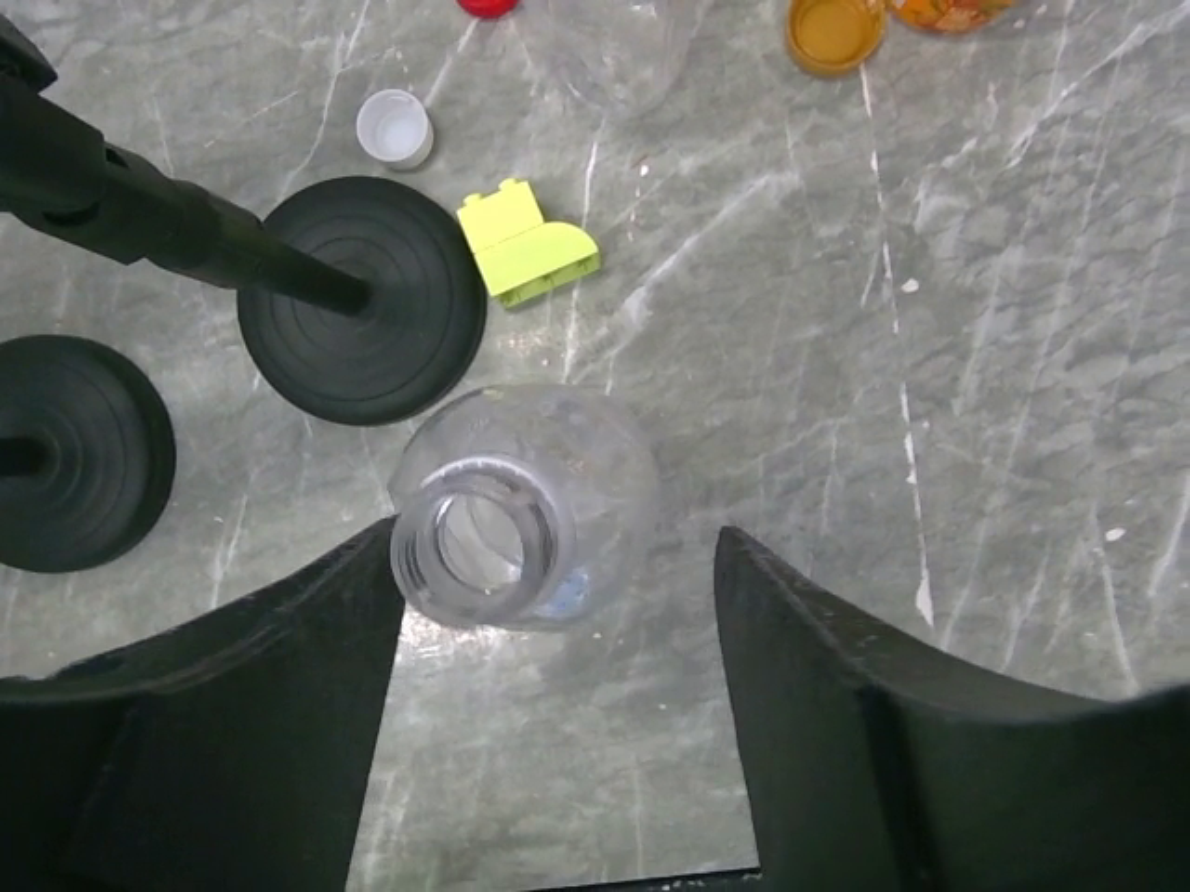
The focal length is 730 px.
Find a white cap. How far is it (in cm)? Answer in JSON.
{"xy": [395, 129], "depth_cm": 31.4}
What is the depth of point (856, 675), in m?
0.08
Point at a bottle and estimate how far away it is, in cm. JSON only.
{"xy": [517, 528], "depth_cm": 13.2}
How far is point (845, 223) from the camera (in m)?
0.32
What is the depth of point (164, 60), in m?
0.33
